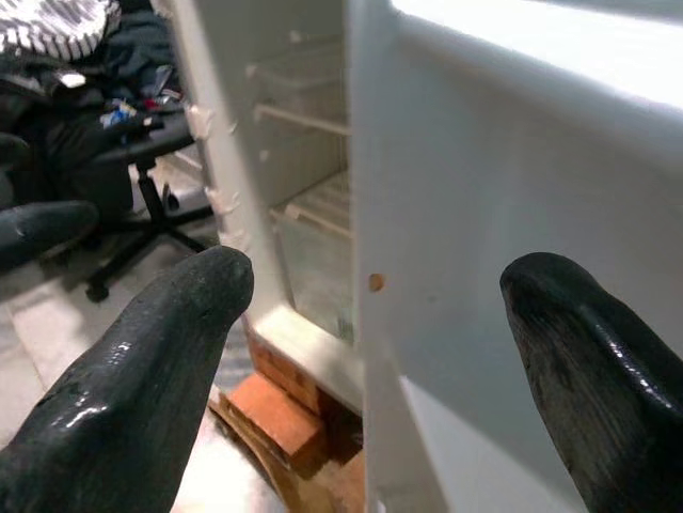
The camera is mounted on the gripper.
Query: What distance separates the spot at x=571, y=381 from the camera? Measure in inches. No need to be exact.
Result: 3 inches
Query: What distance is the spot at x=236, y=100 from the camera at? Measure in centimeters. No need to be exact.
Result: 61 centimeters
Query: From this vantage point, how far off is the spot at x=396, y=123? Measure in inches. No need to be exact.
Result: 8 inches
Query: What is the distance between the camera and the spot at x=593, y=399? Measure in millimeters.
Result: 68 millimeters
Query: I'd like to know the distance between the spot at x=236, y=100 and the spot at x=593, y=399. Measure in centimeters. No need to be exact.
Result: 62 centimeters
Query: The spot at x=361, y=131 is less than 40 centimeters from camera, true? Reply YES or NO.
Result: YES
